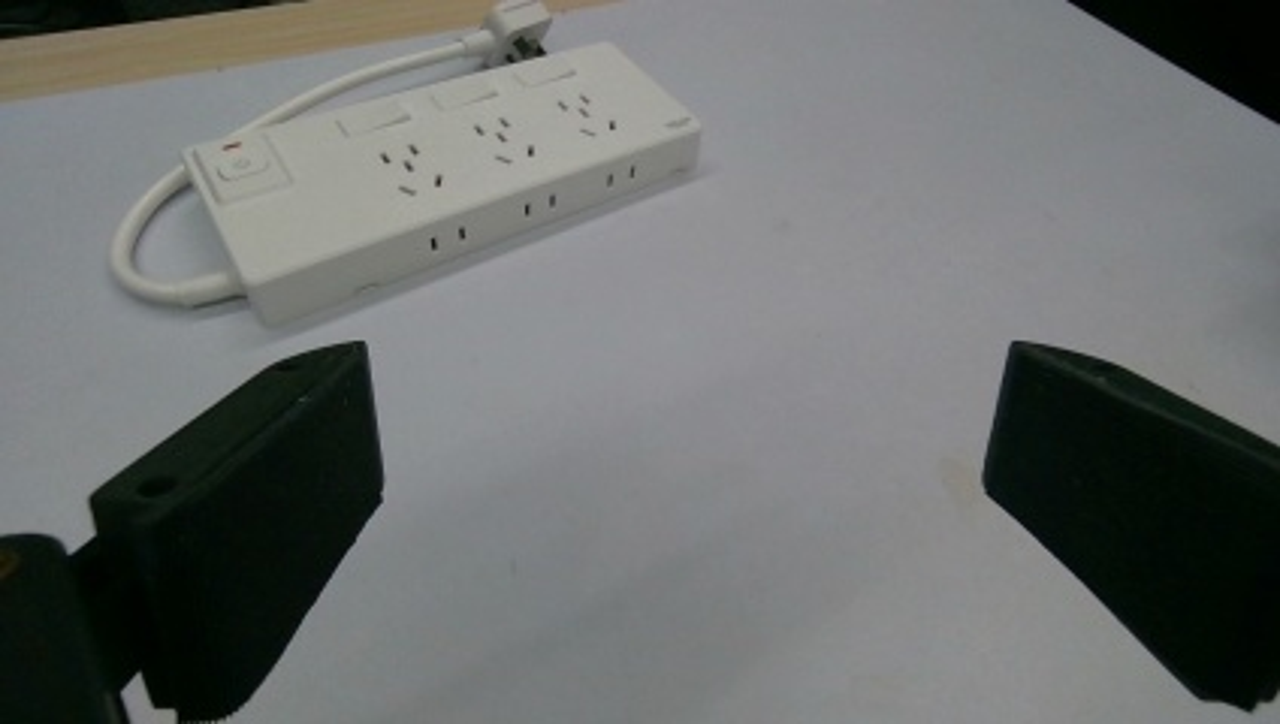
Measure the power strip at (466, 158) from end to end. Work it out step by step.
Actual size ~ 20.2 cm
Edges: (224, 239), (662, 93)
Size in pixels = sqrt((662 - 224)**2 + (239 - 93)**2) = 462 px
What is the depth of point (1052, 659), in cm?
21.0
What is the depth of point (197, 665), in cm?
6.1
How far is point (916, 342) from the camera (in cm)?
28.1
